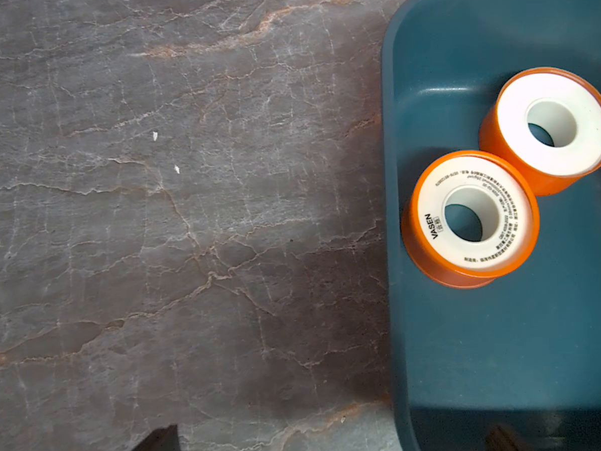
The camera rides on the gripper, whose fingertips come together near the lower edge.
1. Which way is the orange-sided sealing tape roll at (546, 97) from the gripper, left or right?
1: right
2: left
1: right
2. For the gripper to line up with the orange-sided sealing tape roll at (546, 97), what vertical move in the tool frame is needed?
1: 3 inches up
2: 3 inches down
1: 3 inches up
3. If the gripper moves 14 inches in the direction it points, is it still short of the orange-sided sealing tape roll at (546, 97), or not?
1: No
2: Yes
1: No
